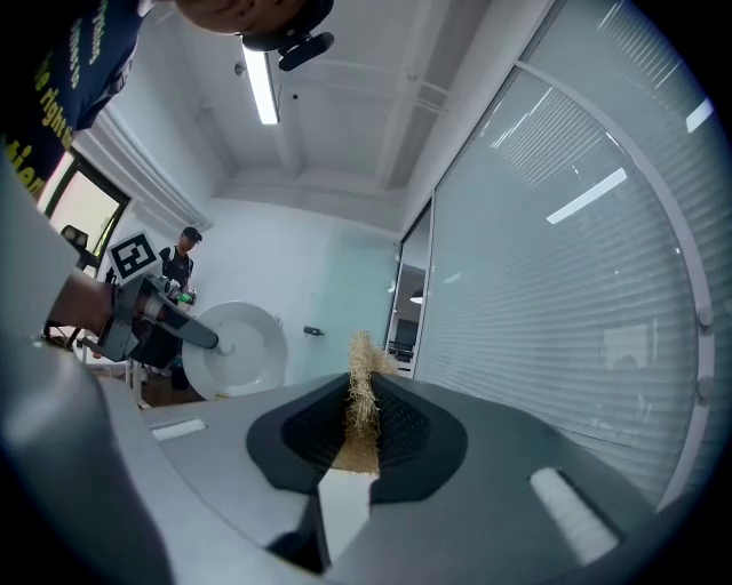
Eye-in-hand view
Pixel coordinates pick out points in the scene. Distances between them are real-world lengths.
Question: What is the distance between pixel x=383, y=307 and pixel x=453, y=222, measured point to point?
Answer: 4.2 ft

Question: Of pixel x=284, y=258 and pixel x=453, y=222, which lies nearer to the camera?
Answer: Pixel x=453, y=222

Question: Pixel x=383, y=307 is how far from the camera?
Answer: 6.5 ft

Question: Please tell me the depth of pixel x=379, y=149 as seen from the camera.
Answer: 6.8 ft

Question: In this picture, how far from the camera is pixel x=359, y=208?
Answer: 7.9 ft

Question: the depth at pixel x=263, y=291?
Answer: 6.2 ft

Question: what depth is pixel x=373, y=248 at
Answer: 7.1 ft

